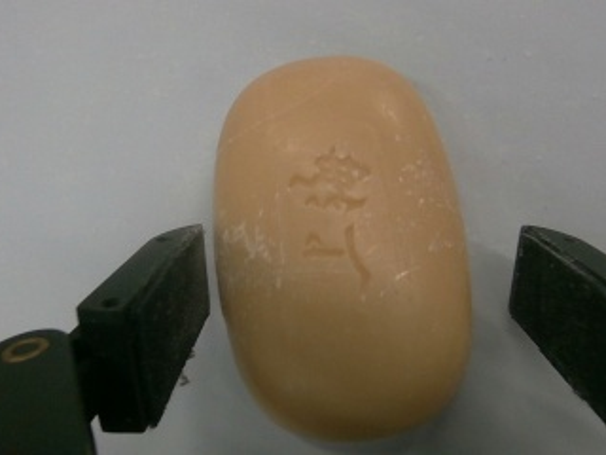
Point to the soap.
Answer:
(343, 247)

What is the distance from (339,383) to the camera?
0.077 m

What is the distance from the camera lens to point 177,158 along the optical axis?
12.1cm

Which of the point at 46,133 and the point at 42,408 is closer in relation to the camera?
the point at 42,408

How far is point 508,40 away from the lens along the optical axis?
11.2 cm

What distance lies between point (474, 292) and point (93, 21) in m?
0.143

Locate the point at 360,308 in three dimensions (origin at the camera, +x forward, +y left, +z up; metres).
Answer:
(0.075, -0.011, -0.015)

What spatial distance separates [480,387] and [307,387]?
56 millimetres

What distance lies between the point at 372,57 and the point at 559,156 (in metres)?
0.058

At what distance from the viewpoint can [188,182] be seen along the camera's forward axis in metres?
0.119

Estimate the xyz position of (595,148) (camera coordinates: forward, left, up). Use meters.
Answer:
(0.103, -0.077, 0.021)

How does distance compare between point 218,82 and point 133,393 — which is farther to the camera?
point 218,82

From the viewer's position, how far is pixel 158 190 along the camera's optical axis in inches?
4.71

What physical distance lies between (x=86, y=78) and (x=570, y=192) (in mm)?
144

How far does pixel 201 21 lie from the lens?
0.419ft

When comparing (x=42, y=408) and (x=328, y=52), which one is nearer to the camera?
(x=42, y=408)

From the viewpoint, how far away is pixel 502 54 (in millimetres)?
112

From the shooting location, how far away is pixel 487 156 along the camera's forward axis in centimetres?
10.7
